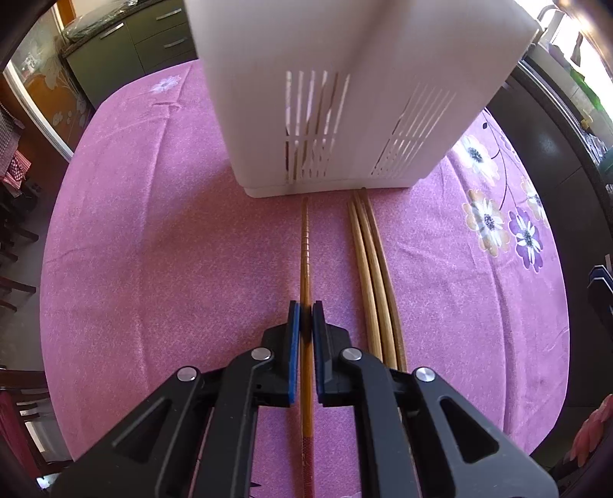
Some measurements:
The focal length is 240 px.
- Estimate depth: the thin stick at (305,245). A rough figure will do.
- 6 inches
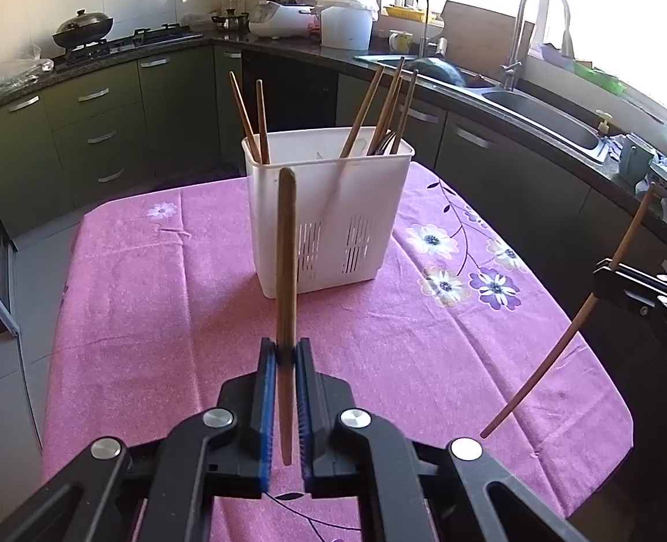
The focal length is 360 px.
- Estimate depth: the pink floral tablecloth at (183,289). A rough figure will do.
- 14 inches
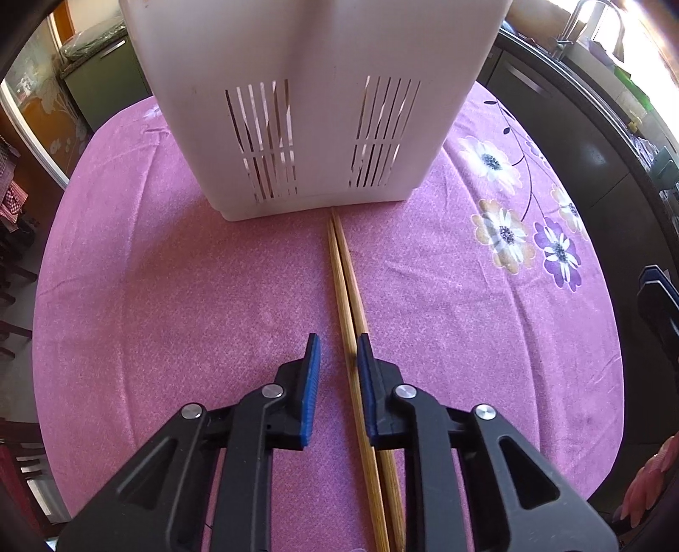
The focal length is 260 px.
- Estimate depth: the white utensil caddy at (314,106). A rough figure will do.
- 3 inches
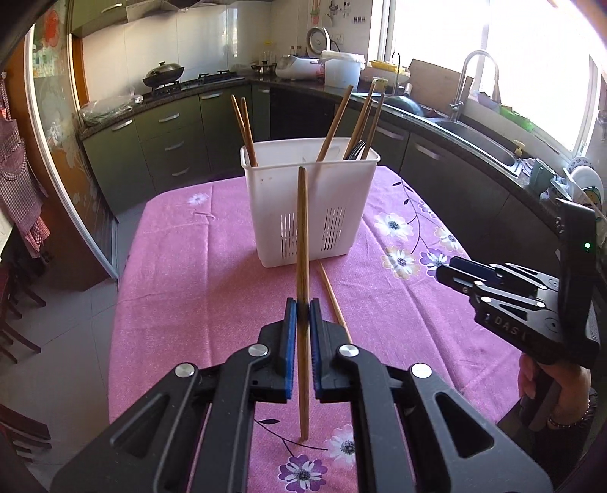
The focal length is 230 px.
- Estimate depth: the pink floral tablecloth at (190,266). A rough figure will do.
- 12 inches
